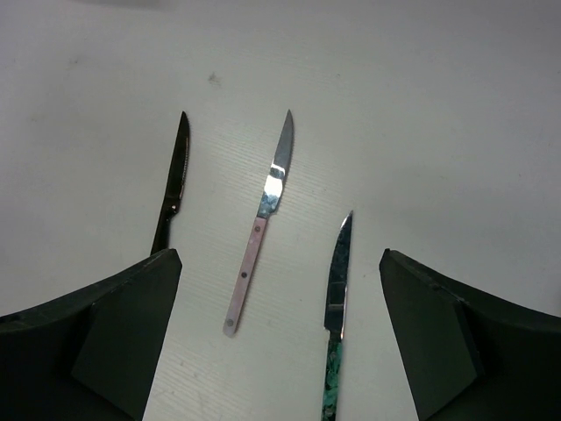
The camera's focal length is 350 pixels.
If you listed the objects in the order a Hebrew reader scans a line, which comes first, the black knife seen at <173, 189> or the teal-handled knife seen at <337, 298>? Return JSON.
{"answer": "the teal-handled knife"}

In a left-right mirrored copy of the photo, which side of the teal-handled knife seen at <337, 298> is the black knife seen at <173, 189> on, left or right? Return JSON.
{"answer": "right"}

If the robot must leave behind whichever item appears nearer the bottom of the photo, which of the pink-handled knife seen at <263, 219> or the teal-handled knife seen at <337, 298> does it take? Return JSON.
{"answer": "the pink-handled knife"}

